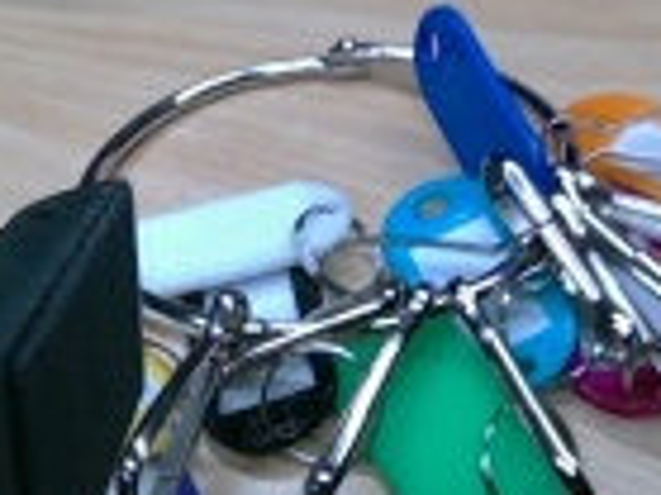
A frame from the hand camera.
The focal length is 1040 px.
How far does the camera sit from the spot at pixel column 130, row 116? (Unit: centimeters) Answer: 20.9 centimeters
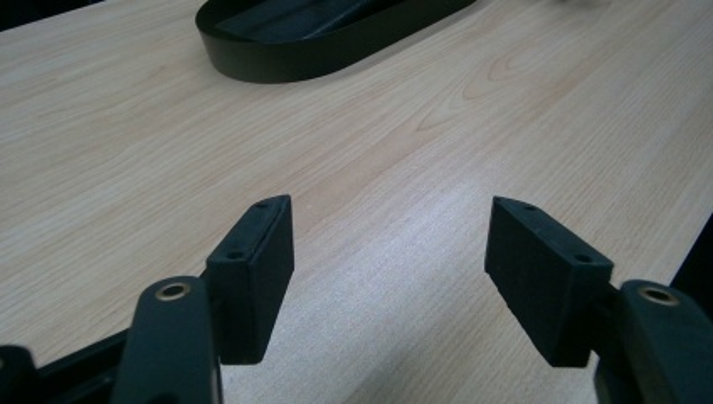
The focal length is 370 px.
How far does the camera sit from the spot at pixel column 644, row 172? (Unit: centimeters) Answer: 18.5 centimeters
